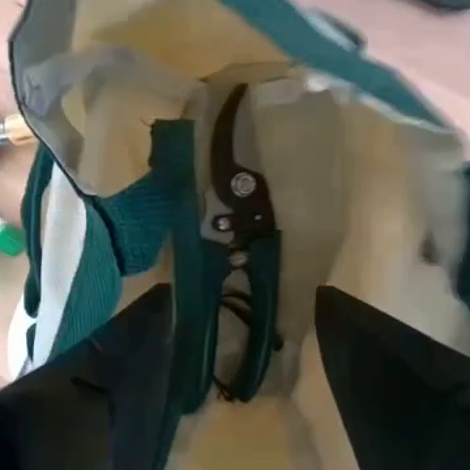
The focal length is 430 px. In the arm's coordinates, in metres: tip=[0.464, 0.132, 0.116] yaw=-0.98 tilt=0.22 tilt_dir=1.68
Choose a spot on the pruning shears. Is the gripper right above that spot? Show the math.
Pruning shears: at (238, 223)
Where the gripper would land: (275, 209)
Error right in the picture ≈ -0.019 m
Error up in the picture ≈ -0.007 m
Picture right, in the arm's axes = (cos(yaw), sin(yaw)) = (cos(-0.98), sin(-0.98)) = (0.557, -0.830)
Picture up, in the arm's axes = (-sin(yaw), cos(yaw)) = (0.830, 0.557)
Move = error right * picture right + error up * picture up = -0.019 * (0.557, -0.830) + (-0.007) * (0.830, 0.557) = (-0.016, 0.012) m
New position = tip + move = (0.464, 0.132) + (-0.016, 0.012) = (0.448, 0.144) m
Length of the move = sqrt((-0.016)^2 + 0.012^2) = 0.02000 m
Lined up (within 0.02 m)? 0.02000 >= 0.02, so no
